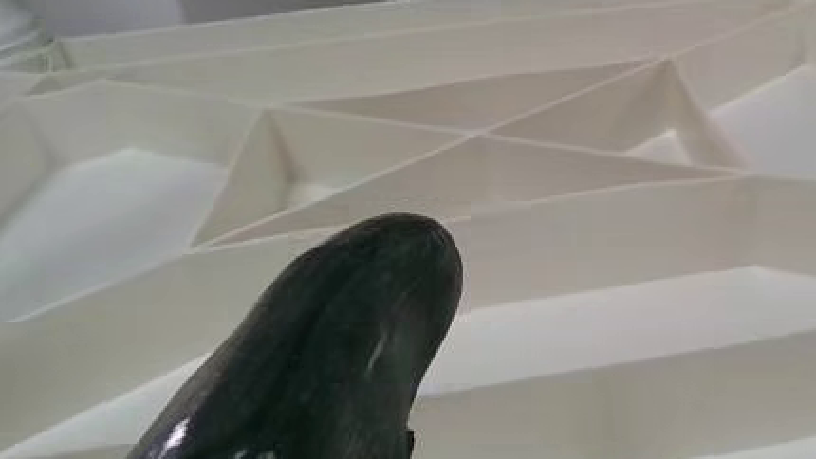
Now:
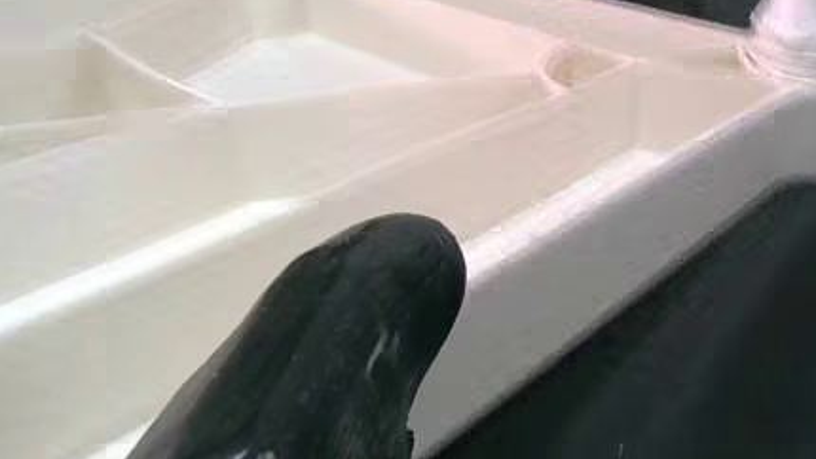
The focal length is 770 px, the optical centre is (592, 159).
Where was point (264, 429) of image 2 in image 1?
on the gripper
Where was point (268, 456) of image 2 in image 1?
on the gripper
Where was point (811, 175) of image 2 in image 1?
out of view
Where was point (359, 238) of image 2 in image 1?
on the gripper
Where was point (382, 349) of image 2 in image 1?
on the gripper
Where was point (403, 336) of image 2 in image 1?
on the gripper
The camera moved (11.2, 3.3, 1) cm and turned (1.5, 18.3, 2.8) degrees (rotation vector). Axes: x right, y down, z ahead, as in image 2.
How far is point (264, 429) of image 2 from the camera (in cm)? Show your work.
Same point in image 1: it moves with the camera, so can't triangulate
Depth ≈ 5.8 cm
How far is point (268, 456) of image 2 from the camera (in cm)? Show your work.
Same point in image 1: it moves with the camera, so can't triangulate
Depth ≈ 5.7 cm
